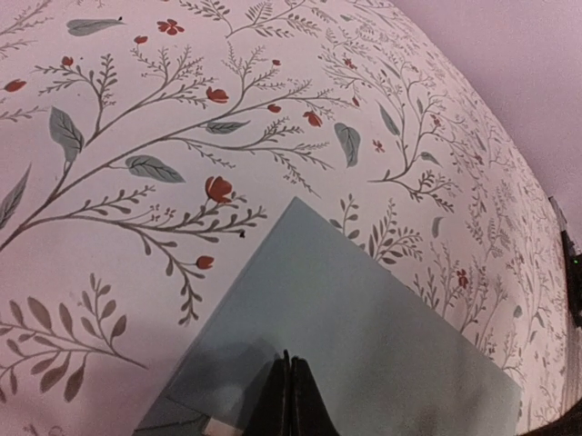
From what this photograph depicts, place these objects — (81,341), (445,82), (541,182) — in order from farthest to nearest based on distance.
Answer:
(541,182)
(445,82)
(81,341)

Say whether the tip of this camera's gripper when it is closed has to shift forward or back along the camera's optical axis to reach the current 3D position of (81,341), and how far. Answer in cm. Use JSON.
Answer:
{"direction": "back", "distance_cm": 2.2}

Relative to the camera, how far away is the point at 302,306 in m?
0.11

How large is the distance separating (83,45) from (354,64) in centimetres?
19.7

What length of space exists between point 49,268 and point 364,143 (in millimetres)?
171

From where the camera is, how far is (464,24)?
1.474ft

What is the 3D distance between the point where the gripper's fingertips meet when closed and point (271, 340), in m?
0.01

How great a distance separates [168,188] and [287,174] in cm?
5.5

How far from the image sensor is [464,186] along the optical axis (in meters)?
0.23

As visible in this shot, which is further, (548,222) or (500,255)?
(548,222)

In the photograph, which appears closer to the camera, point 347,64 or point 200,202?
point 200,202

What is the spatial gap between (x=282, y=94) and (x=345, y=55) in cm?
10.5

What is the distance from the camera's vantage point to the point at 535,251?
287mm

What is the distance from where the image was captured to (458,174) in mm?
239

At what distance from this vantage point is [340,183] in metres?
0.15

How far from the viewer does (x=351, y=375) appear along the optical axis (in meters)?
0.11

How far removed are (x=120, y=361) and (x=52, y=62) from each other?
5.14 inches

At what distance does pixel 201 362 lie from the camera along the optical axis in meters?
0.09

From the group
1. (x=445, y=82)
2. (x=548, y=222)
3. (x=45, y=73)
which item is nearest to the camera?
(x=45, y=73)

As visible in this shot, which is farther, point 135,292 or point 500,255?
point 500,255

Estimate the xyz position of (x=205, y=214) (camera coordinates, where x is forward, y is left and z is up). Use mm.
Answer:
(111, 30, 0)

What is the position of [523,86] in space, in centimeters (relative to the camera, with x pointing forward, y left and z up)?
(43.9, -44.7, 24.3)

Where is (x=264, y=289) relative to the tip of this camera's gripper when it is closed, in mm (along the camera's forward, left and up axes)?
(16, 9, 25)

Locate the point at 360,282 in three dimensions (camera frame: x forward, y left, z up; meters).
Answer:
(0.132, -0.032, -0.030)

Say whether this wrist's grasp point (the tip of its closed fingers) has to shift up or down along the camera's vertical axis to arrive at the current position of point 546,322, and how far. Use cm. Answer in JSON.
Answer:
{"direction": "down", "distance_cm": 6.2}

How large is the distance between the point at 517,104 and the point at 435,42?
204 millimetres

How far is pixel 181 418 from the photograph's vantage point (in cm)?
7.6
